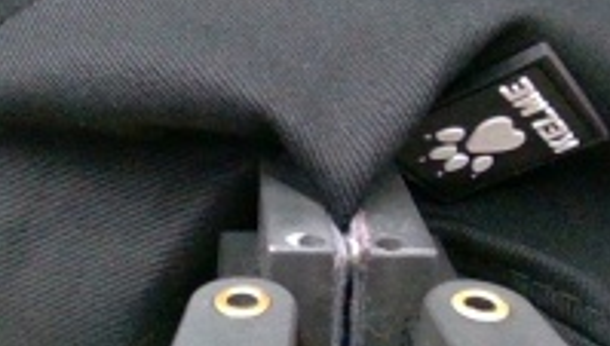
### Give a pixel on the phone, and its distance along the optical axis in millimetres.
I don't see a phone.

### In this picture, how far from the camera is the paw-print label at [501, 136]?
I'd estimate 95 mm.

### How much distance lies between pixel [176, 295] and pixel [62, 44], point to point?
approx 36 mm

